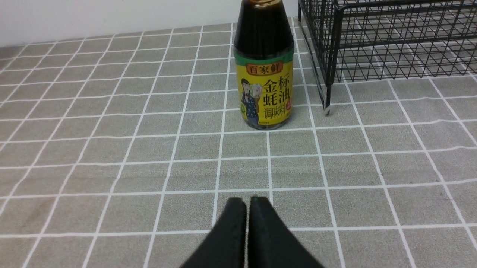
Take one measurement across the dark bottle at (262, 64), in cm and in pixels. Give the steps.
True size ≈ 5.5 cm
Endpoints: (236, 64), (293, 64)
Size in pixels = 293 − 236 = 57 px
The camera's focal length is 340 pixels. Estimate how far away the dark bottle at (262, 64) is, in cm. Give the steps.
Distance = focal length × true size ÷ size in pixels = 340 × 5.5 ÷ 57 = 32.8 cm
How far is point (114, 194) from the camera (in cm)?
31.4
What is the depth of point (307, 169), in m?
0.32
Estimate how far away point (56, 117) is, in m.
0.41
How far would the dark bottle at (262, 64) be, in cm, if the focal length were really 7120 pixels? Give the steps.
Distance = focal length × true size ÷ size in pixels = 7120 × 5.5 ÷ 57 = 687.0 cm
